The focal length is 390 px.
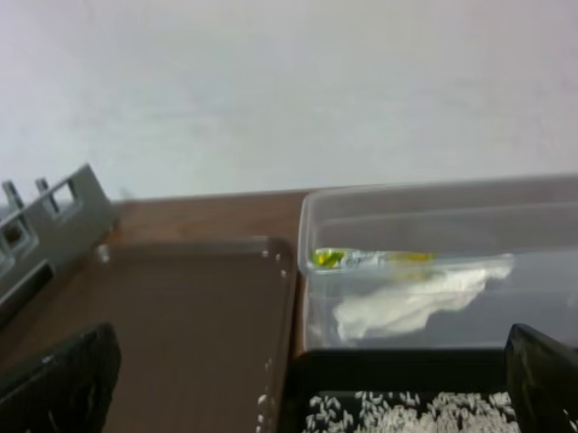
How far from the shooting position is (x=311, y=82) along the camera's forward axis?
556 millimetres

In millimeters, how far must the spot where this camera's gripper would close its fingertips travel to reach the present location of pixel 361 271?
200

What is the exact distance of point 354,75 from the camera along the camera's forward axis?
1.783ft

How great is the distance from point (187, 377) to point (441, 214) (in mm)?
288

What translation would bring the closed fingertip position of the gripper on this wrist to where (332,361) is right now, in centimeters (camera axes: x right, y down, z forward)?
(3.0, 7.8, 20.6)

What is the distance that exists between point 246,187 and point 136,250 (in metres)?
0.20

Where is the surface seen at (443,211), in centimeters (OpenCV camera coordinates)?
(15.9, -0.6, 39.4)

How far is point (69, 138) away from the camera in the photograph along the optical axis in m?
0.65

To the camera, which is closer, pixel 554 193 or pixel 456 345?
pixel 456 345

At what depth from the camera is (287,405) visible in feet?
0.97

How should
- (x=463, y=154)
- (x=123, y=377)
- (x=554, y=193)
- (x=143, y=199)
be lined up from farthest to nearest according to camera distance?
(x=143, y=199) → (x=463, y=154) → (x=554, y=193) → (x=123, y=377)

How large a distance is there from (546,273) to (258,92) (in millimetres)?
437

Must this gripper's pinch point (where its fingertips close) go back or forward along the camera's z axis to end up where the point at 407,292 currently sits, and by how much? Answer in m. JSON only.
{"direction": "forward", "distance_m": 0.204}

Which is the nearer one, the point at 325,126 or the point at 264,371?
the point at 264,371

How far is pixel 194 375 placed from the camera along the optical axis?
1.130 ft

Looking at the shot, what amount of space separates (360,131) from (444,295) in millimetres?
340

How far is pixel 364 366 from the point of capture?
0.30 meters

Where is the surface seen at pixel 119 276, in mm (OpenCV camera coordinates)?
(-207, 73, 487)

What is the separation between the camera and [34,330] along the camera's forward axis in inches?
16.63

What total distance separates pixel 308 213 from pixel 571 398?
0.971 ft

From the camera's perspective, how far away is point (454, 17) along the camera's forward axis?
1.619 feet

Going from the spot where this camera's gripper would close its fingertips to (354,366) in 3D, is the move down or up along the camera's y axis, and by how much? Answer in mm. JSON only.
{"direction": "down", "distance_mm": 82}

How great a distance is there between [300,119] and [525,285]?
39.1 cm

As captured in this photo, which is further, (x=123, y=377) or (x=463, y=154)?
(x=463, y=154)

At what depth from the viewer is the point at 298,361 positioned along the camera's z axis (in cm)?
29.9

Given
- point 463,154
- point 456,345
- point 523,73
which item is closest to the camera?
point 456,345

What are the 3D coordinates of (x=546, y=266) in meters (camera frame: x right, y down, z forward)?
(0.188, 0.037, 0.276)
